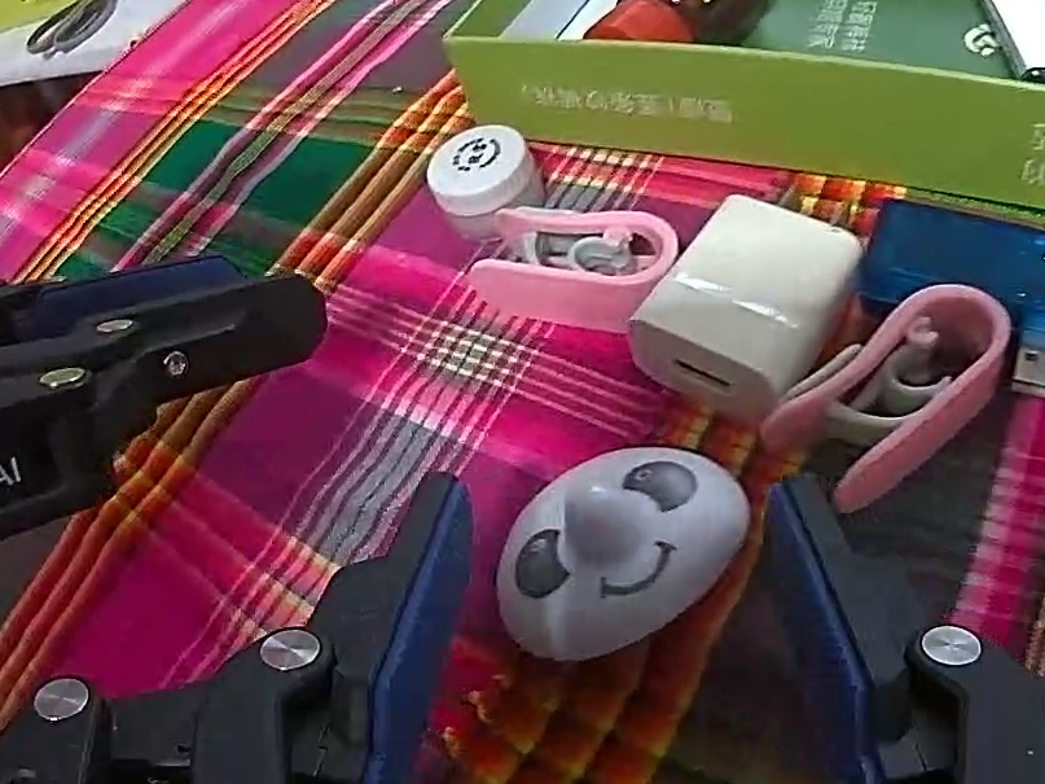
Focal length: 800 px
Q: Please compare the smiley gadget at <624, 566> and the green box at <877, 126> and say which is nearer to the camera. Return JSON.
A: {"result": "smiley gadget"}
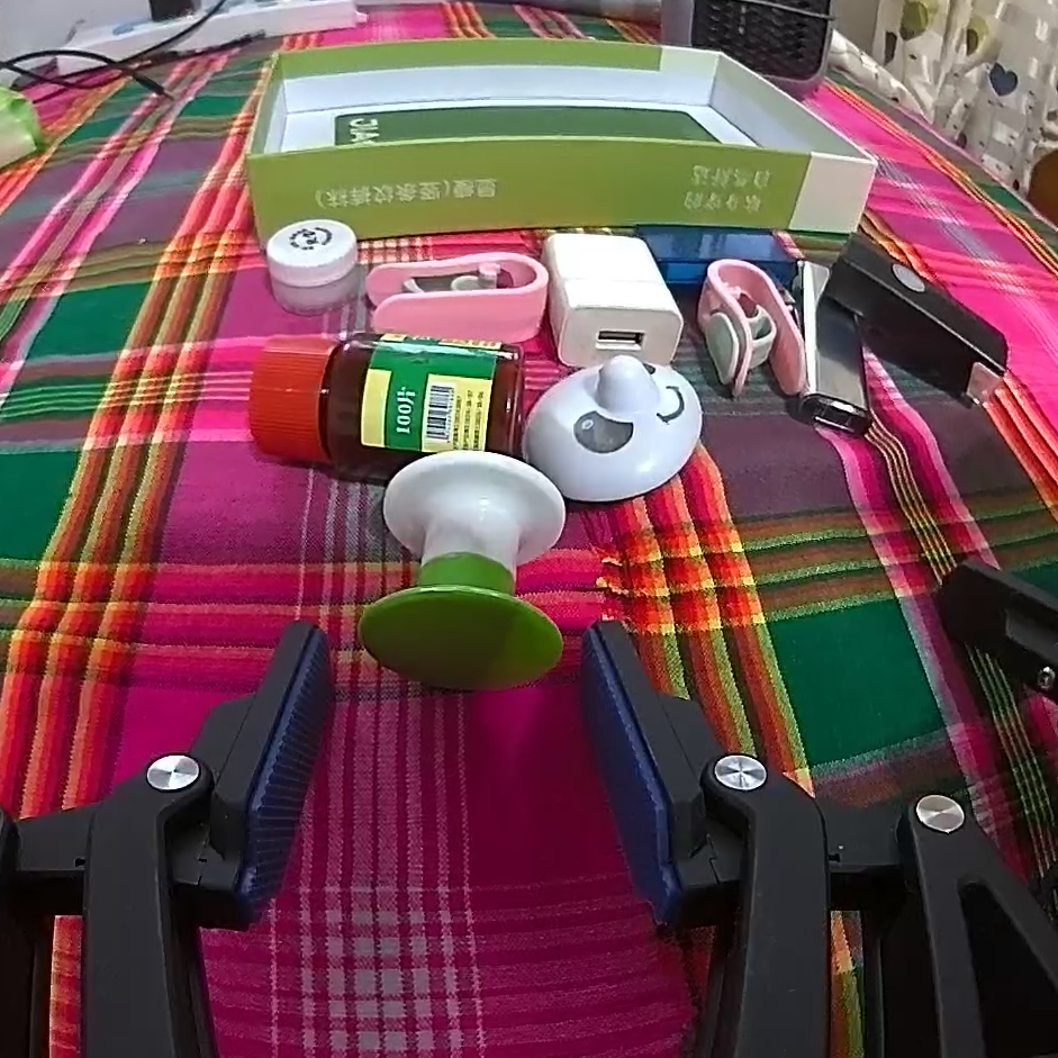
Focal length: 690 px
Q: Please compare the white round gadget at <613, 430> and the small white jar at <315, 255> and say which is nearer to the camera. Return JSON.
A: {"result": "white round gadget"}
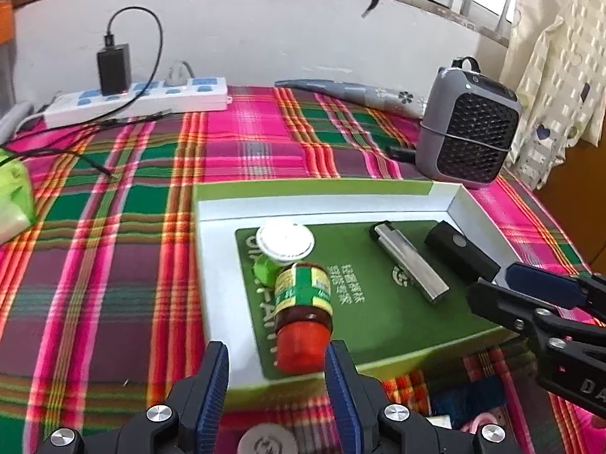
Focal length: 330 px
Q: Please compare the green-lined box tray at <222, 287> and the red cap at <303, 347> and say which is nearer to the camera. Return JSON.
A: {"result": "red cap"}
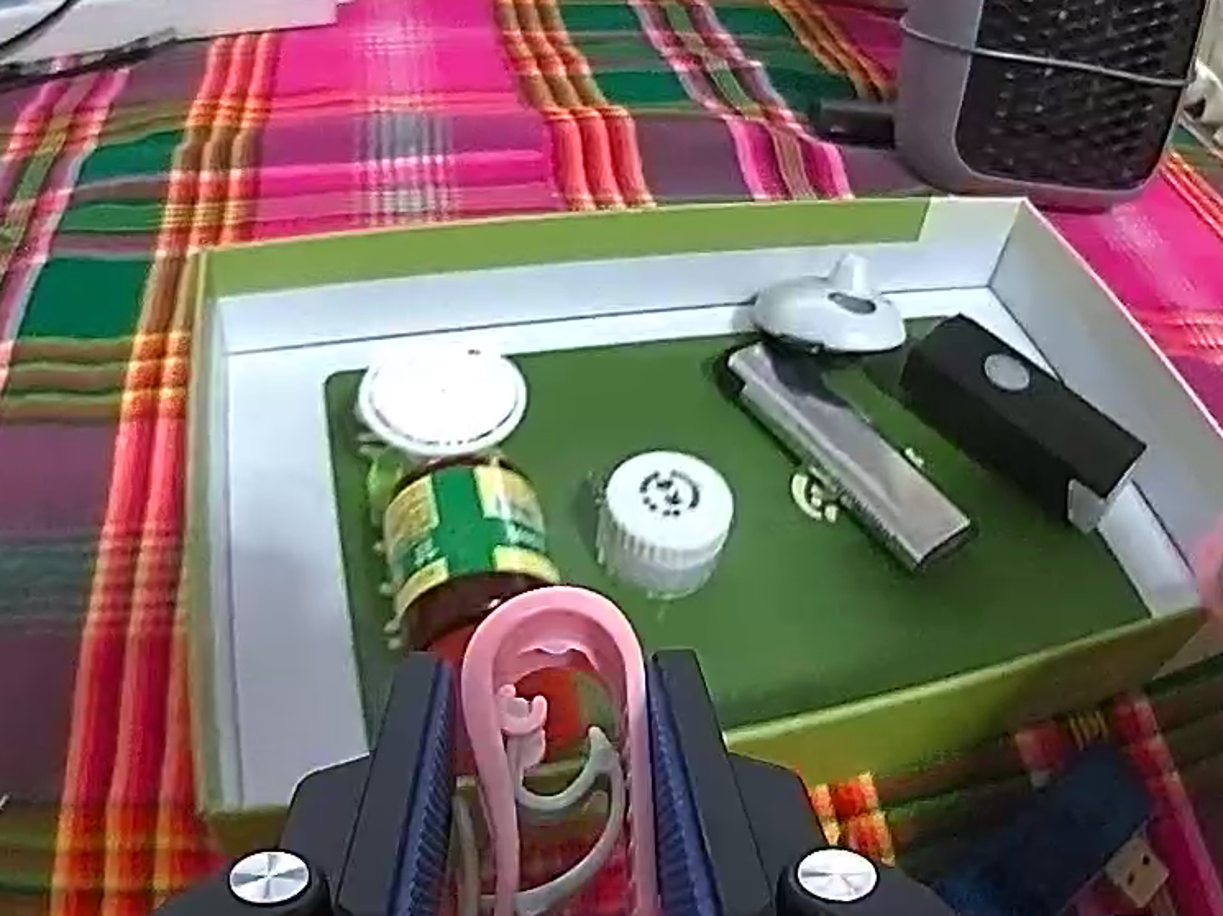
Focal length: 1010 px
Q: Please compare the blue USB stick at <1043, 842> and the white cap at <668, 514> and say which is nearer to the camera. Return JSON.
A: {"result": "blue USB stick"}
